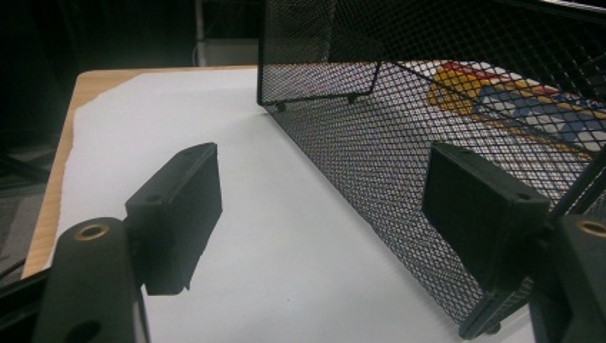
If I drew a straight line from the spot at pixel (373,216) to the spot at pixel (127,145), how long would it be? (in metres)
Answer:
Around 0.235 m, point to point.
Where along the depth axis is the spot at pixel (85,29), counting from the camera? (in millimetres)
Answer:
1247 mm or so.
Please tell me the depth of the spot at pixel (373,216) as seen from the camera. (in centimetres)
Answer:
I'd say 24.3 cm.
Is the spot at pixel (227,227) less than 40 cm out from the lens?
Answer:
Yes
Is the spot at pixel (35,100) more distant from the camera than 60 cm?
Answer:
Yes
